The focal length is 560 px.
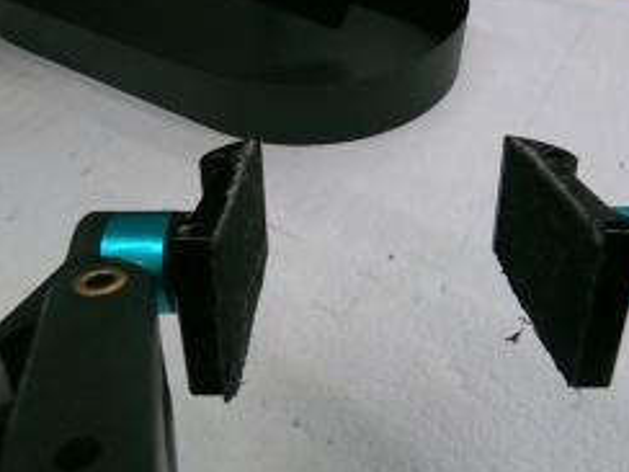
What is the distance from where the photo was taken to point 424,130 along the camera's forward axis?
0.24 m

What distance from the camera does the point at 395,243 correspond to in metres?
0.20

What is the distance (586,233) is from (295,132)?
0.17 metres

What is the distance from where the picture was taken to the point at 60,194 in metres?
0.22

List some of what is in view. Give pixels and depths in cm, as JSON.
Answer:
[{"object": "tray", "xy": [308, 99], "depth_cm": 21.9}]

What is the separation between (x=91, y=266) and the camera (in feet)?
0.25

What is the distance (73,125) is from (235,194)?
19.7 centimetres

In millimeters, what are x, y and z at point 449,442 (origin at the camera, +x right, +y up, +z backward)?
(36, -55, -149)

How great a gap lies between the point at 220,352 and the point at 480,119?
19.8 centimetres

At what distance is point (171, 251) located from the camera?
0.08 meters

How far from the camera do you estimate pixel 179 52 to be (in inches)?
11.53

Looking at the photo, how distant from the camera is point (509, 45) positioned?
0.29 m

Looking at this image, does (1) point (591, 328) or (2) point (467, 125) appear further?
(2) point (467, 125)

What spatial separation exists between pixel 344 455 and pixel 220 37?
0.23 meters

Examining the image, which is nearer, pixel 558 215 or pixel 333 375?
pixel 558 215

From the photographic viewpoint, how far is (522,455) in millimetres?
146

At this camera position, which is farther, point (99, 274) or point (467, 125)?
point (467, 125)

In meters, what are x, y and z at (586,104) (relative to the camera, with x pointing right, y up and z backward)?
(0.125, 0.061, -0.250)
